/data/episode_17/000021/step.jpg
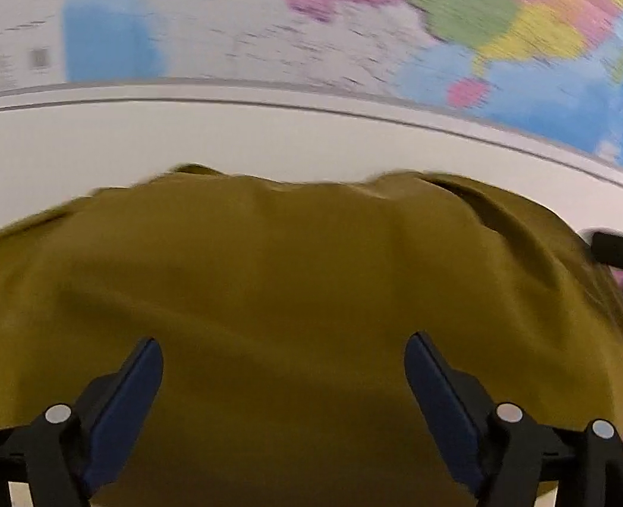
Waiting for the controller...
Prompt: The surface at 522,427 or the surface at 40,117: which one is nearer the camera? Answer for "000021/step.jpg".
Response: The surface at 522,427.

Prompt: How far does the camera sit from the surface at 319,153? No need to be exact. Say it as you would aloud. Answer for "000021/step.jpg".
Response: Thirty-one centimetres.

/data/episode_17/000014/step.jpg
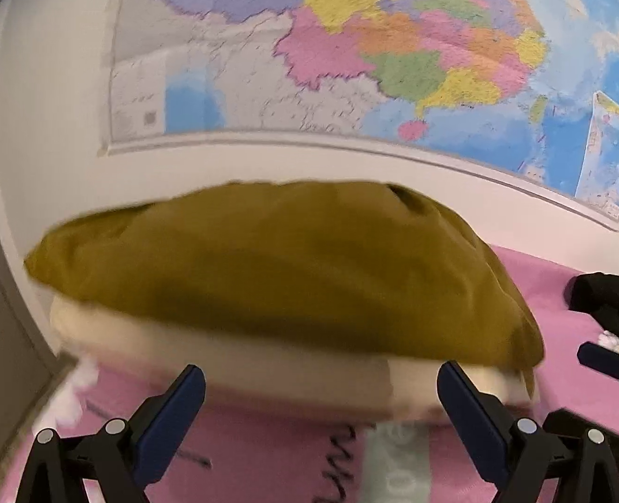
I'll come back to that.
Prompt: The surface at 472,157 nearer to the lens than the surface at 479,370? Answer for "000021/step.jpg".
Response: No.

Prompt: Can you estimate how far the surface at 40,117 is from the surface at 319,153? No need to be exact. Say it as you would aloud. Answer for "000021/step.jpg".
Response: Twenty-nine centimetres.

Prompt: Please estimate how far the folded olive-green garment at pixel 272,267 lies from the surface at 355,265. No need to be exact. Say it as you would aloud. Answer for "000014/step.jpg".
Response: Five centimetres.

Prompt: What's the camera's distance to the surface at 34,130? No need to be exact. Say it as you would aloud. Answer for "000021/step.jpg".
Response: Twenty-nine centimetres.

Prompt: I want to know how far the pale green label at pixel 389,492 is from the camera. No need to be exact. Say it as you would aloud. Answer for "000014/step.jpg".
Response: Thirteen centimetres.

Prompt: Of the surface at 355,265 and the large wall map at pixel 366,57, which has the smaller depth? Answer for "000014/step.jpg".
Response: The surface at 355,265.

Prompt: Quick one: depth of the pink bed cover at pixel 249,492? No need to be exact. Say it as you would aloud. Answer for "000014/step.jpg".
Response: Thirteen centimetres.

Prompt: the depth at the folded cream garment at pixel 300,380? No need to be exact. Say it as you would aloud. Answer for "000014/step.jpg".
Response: Sixteen centimetres.

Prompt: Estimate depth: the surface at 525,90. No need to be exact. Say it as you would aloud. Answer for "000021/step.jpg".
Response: Twenty-seven centimetres.

